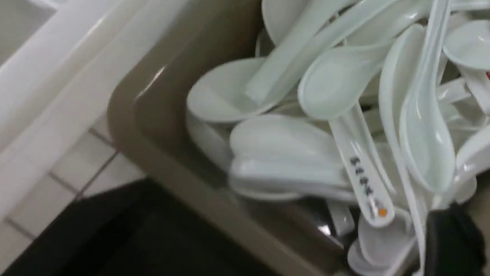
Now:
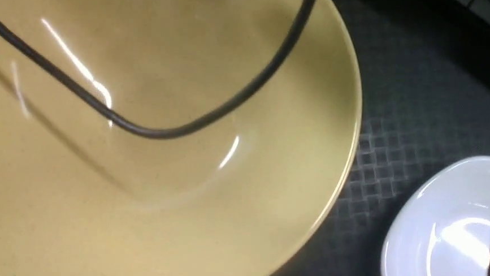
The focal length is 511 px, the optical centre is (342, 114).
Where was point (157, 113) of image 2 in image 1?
out of view
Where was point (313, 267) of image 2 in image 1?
out of view
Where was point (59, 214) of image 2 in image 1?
out of view
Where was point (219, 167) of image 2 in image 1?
out of view
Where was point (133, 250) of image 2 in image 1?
out of view
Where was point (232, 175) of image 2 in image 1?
out of view
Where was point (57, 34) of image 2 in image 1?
out of view
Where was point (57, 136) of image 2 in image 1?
out of view
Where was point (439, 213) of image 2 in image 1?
out of view
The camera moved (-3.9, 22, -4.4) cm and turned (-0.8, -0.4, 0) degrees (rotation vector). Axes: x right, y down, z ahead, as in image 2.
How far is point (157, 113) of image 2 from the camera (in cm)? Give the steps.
Match in image 1: out of view, so can't triangulate
Estimated depth ≈ 34.1 cm
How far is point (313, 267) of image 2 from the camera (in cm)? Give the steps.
Match in image 1: out of view, so can't triangulate
Estimated depth ≈ 33.2 cm
